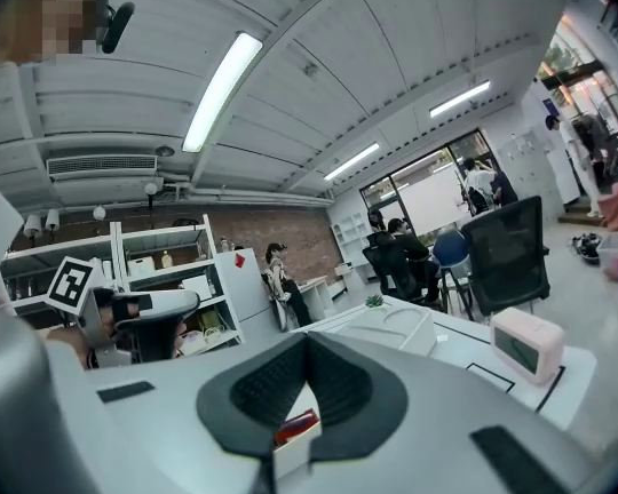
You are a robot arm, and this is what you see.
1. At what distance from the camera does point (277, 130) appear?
roughly 2.12 metres
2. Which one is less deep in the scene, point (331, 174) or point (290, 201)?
point (331, 174)
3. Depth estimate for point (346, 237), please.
roughly 4.58 metres
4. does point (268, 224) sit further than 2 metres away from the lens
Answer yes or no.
yes
